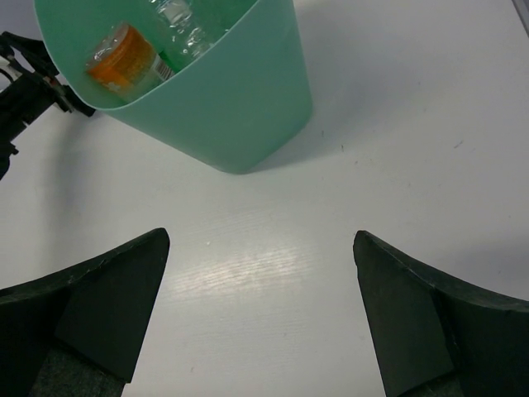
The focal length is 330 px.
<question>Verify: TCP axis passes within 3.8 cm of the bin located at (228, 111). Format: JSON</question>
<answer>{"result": false}</answer>
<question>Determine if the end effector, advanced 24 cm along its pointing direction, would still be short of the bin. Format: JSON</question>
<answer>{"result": false}</answer>
